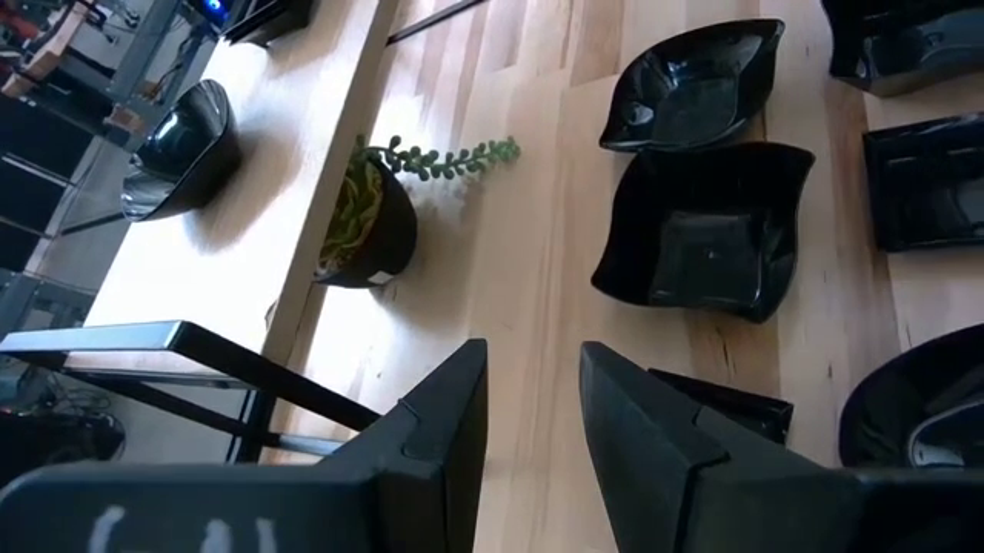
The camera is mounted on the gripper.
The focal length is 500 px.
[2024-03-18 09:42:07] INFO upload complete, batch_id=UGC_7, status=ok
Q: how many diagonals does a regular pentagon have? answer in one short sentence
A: a regular pentagon has five diagonals.
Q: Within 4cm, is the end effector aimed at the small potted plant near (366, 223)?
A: No.
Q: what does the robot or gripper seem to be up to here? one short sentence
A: it looks like the open gripper is reaching toward a wooden surface with black dishes on it, maybe to pick one up.
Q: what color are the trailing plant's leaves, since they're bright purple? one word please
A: green
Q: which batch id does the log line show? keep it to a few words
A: it's UGC_7
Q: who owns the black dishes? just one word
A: unknown
